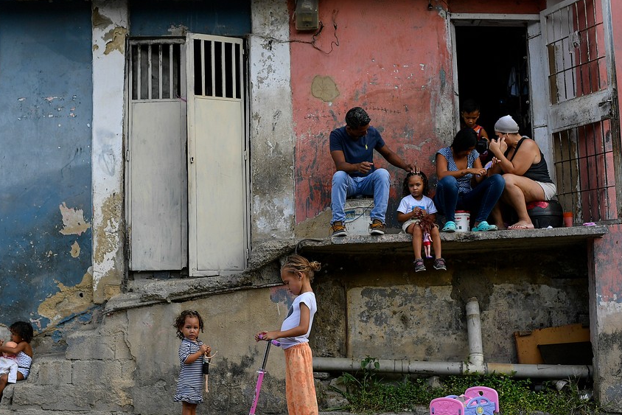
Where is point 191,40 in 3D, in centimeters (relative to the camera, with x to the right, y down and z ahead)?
(-116, -163, 818)

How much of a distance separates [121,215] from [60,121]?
1.15 metres

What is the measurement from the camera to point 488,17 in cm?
876

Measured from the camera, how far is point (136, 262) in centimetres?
830

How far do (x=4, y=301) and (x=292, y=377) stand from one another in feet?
12.2

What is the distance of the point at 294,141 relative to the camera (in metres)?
8.34

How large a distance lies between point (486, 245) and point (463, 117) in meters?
1.45

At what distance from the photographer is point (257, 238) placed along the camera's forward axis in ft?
26.8

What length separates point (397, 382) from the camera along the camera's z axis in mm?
8035

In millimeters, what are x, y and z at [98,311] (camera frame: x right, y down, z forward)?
(-2059, 1006, 8112)

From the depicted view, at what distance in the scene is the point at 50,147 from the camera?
834 cm

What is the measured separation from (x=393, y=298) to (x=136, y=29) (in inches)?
148

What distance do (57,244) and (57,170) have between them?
0.73 m

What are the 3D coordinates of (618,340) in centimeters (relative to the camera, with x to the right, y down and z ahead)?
(281, 122, 776)

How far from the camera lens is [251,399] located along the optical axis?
756cm

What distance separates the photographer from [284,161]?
27.2 ft

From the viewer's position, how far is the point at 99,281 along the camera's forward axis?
8.15m

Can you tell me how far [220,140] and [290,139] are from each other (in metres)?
0.69
